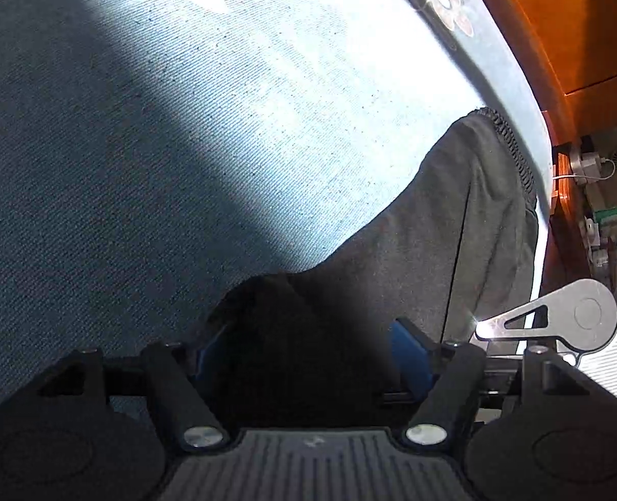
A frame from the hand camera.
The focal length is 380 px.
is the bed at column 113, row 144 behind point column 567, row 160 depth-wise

No

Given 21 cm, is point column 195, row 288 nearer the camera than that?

Yes

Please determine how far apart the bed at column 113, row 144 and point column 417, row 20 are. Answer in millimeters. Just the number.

367

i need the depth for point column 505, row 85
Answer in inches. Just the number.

21.3

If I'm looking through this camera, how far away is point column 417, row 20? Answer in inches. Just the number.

14.1

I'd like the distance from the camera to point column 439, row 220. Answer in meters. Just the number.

0.269

